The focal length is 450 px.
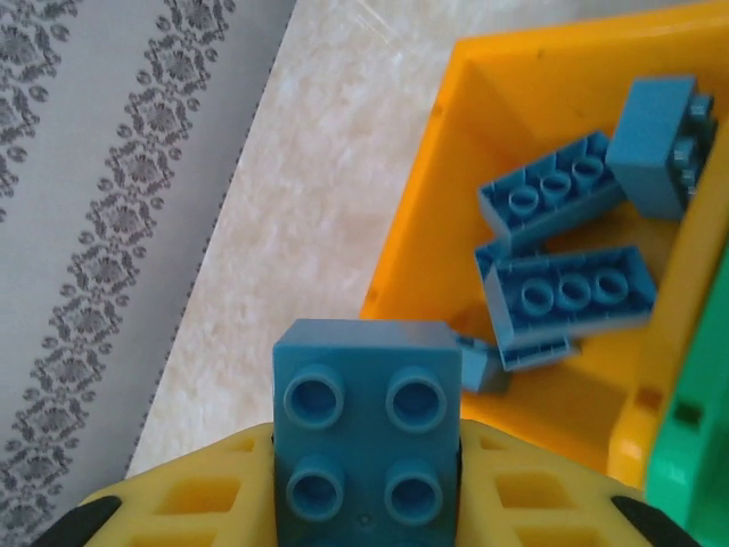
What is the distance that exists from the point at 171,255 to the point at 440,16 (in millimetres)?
393

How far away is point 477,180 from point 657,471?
144 mm

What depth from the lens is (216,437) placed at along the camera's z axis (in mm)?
398

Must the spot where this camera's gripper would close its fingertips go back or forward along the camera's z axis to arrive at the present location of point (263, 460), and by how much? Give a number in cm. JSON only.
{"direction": "back", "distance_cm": 2.0}

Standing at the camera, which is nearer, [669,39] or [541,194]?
[669,39]

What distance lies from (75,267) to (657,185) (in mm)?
520

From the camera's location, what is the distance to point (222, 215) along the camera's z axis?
48.6 centimetres

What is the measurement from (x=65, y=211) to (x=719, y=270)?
52.8 cm

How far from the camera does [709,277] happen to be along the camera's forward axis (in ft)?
0.40

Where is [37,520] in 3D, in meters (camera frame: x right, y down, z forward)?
(-0.380, 0.281, 0.515)

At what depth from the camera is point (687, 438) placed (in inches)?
4.55

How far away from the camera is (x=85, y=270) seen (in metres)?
0.48

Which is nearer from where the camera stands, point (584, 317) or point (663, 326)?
point (663, 326)

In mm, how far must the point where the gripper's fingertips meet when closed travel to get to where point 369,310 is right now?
113

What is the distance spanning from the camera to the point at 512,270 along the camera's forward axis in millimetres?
190

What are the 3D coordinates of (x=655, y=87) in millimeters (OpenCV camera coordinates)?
(102, -67, 156)

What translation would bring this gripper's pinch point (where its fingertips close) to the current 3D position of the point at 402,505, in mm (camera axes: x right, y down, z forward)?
(5, 1, -23)

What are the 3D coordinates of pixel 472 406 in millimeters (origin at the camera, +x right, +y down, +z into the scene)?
(49, 58, 202)

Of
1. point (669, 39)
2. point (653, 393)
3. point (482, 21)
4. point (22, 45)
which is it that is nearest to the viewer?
point (653, 393)

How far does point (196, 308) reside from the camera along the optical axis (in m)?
0.48

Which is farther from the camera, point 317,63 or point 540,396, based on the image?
point 317,63

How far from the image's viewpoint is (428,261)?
0.21 m

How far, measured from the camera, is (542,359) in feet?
0.66

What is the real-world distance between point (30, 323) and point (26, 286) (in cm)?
3.9

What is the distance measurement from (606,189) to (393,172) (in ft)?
0.53

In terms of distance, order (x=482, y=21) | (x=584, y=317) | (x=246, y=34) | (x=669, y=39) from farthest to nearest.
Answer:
(x=246, y=34) > (x=482, y=21) > (x=584, y=317) > (x=669, y=39)

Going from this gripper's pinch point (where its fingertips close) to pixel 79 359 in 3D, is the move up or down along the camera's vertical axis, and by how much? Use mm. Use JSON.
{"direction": "down", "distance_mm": 56}
